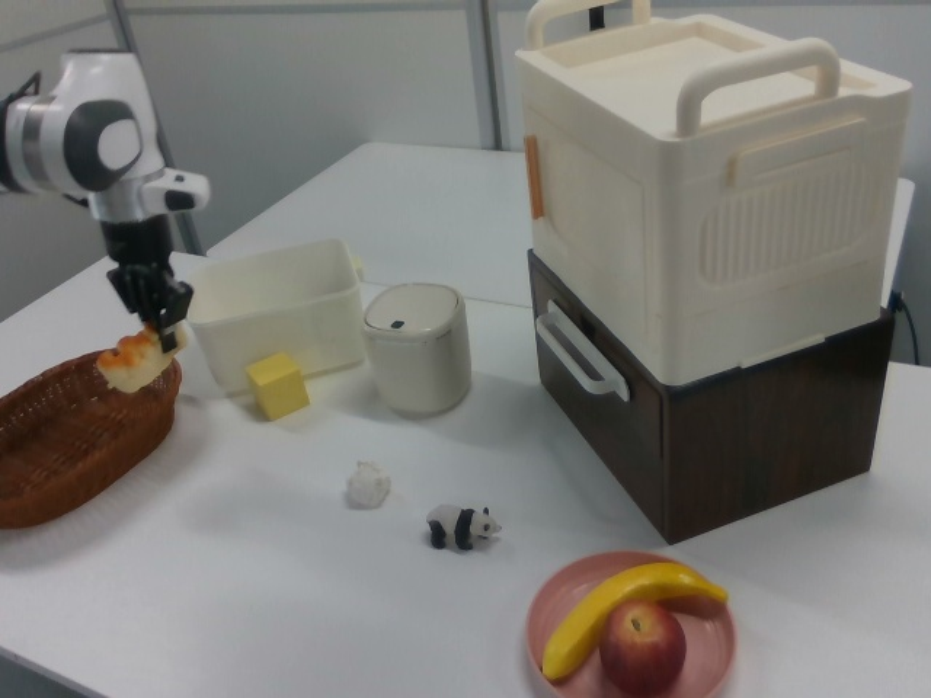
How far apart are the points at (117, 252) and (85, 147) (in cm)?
17.8
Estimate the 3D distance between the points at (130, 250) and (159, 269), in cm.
3.9
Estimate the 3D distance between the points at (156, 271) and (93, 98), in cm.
21.8
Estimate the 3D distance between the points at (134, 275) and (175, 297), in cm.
7.0
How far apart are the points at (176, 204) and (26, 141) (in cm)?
17.8
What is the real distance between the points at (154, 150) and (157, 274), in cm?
14.3
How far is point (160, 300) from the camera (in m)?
1.08
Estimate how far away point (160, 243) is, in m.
1.03
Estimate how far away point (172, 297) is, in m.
1.03
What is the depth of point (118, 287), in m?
1.09
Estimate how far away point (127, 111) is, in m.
0.92
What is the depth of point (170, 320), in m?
1.06
